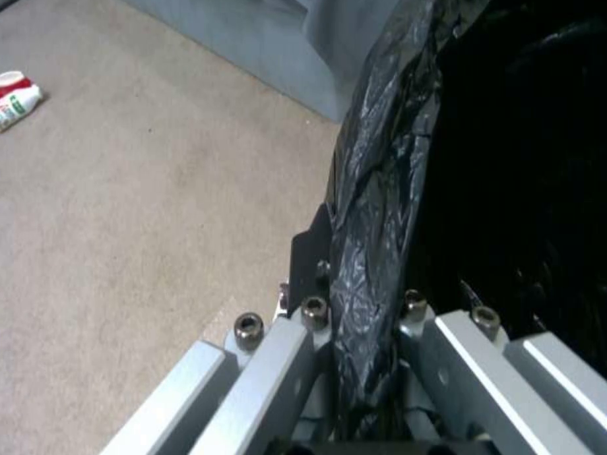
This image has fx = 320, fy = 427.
Input: Which is at a greater distance from the camera, the red-and-white squashed cup at [9, 100] or the spot at [255, 53]?
Output: The red-and-white squashed cup at [9, 100].
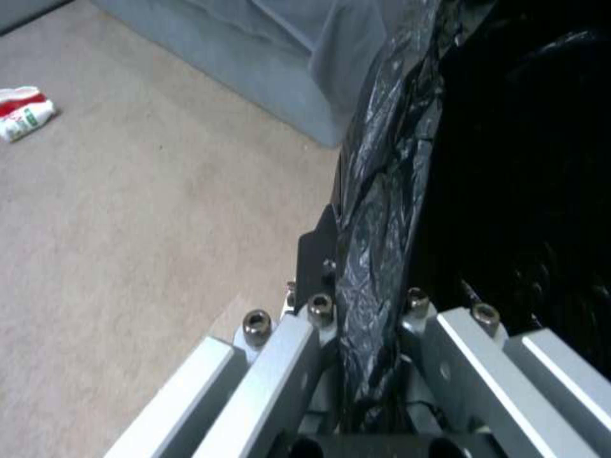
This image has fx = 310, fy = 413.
Input: Which is at a greater distance from the camera, the spot at [148, 58] or the red-and-white squashed cup at [21, 113]?
Output: The spot at [148, 58].
